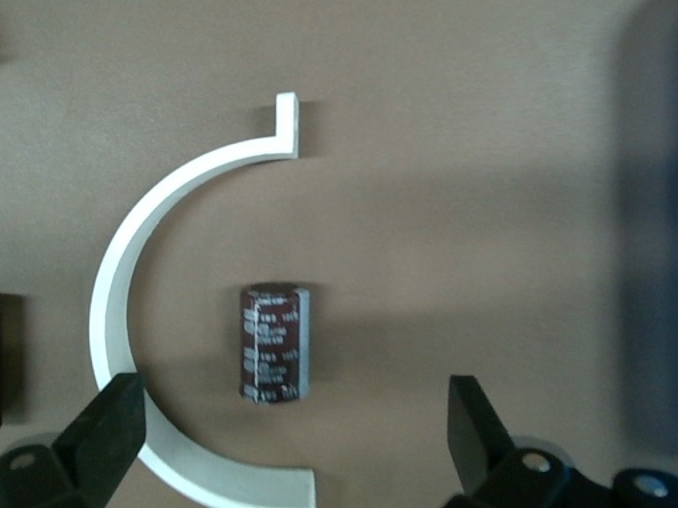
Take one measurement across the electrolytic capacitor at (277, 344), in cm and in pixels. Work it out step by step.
Actual span ≈ 2.8 cm
Edge pixels: (240, 344), (308, 344)
Span in pixels = 308 - 240 = 68 px
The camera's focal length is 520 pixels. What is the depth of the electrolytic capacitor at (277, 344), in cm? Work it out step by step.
Depth = focal length × actual span / span in pixels = 520 × 2.8 / 68 = 21.4 cm
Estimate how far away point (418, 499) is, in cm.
24.9
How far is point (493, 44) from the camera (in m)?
0.233
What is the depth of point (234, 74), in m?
0.233
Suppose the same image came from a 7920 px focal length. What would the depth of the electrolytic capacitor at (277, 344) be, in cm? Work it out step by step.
Depth = focal length × actual span / span in pixels = 7920 × 2.8 / 68 = 326.1 cm
